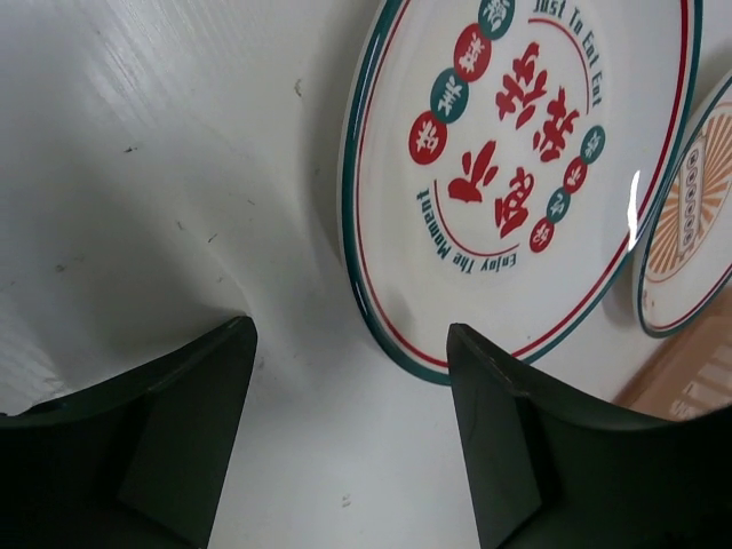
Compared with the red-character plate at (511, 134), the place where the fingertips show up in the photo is lower.
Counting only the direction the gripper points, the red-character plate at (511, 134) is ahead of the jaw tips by 8 cm.
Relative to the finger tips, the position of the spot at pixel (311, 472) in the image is lower.
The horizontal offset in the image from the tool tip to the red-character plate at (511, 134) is 6 cm to the right.
